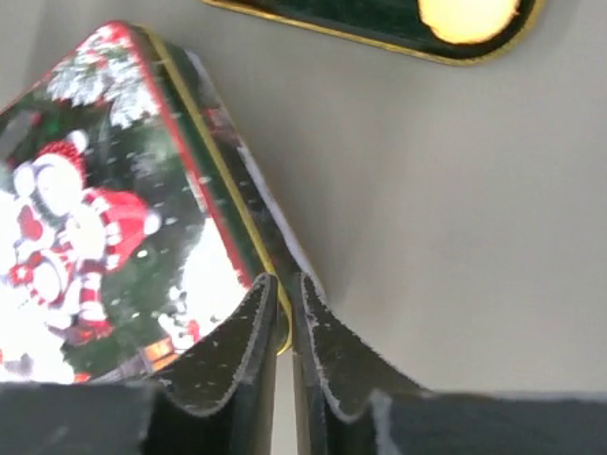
How much farther than point (213, 334) is point (441, 228) from the camera? Report lengths in cm. Answer: Looks like 16.4 cm.
What's the spatial distance between point (512, 134) and point (22, 101)? Report lengths in cm. Answer: Estimated: 23.7 cm.
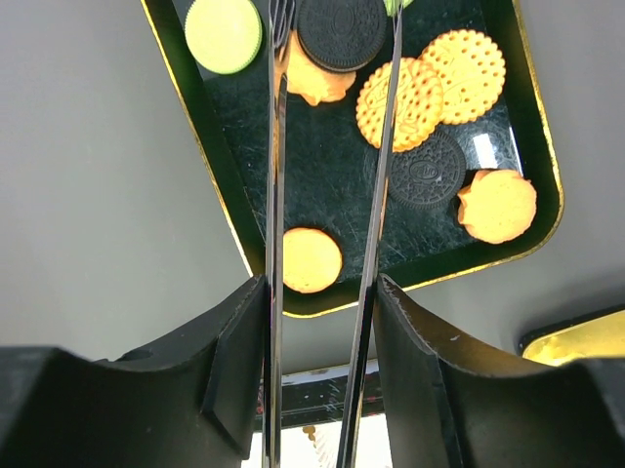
What's the spatial distance between point (313, 143) and point (469, 244)? Report lengths in cm. Answer: Estimated: 11.3 cm.
